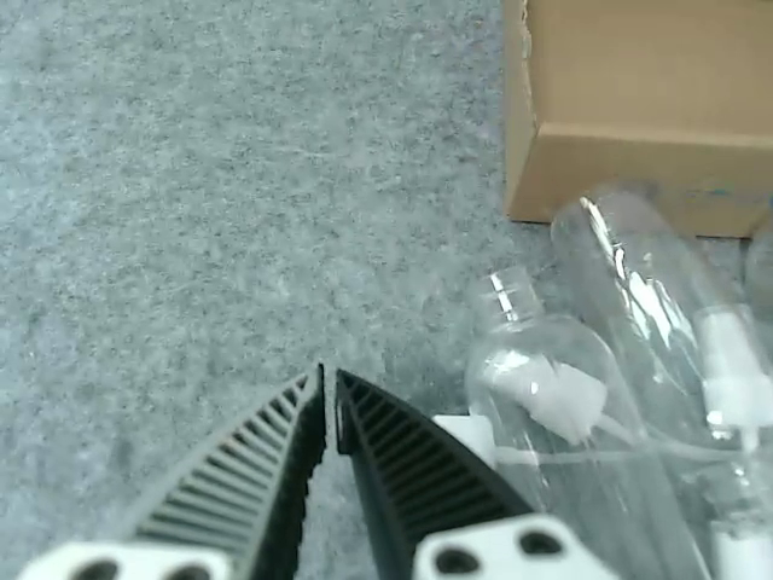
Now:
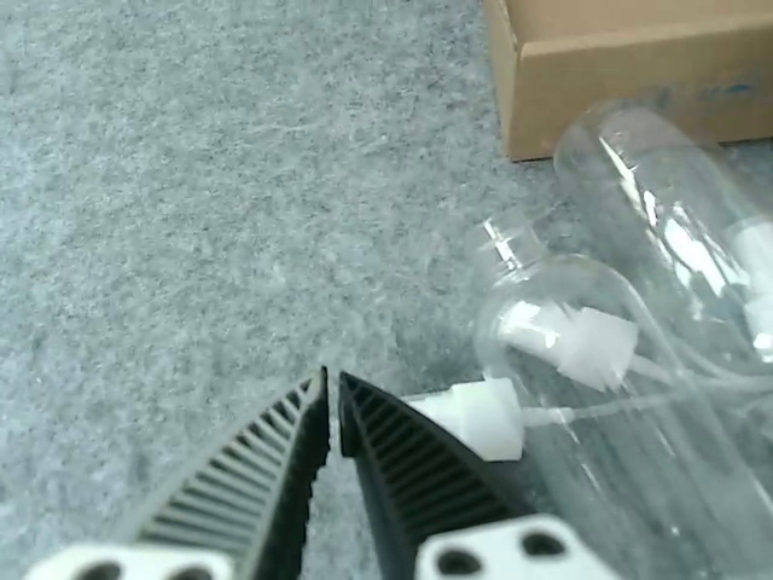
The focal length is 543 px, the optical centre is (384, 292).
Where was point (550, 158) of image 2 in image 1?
[546, 224]
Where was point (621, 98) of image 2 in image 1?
[617, 183]
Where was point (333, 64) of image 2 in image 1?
[359, 101]
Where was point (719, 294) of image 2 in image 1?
[681, 368]
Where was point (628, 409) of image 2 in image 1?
[594, 460]
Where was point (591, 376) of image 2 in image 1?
[563, 426]
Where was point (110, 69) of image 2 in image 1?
[144, 66]
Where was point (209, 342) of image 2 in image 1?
[207, 342]
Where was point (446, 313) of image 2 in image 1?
[434, 349]
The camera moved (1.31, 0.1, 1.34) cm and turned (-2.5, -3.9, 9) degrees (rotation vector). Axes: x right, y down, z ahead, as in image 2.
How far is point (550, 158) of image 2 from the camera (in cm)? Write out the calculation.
In image 1: (546, 224)
Lens distortion: small
Without the rotation = (546, 224) rotated by (2.5, 3.9, -9) degrees = (573, 170)
Parallax in x = 573 - 550 = 23 px
Pixels from centre = 573 - 384 = 189 px
Depth = (focal length * move right - pixels from centre * move ahead) / parallax = (543 * 1.31 - 189 * 1.34) / 23 = (711.33 - 253.26) / 23 = 458.07 / 23 = 19.9 cm
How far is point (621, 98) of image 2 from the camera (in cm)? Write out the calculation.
In image 1: (617, 183)
Lens distortion: small
Without the rotation = (617, 183) rotated by (2.5, 3.9, -9) degrees = (642, 115)
Parallax in x = 642 - 621 = 21 px
Pixels from centre = 642 - 384 = 258 px
Depth = (focal length * move right - pixels from centre * move ahead) / parallax = (543 * 1.31 - 258 * 1.34) / 21 = (711.33 - 345.72) / 21 = 365.61 / 21 = 17.4 cm
